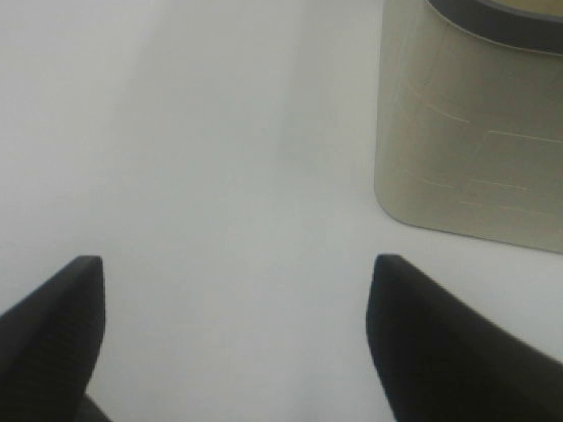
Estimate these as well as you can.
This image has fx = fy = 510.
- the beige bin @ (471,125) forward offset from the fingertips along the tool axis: 0.190 m.
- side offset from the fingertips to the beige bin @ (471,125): 0.145 m right.
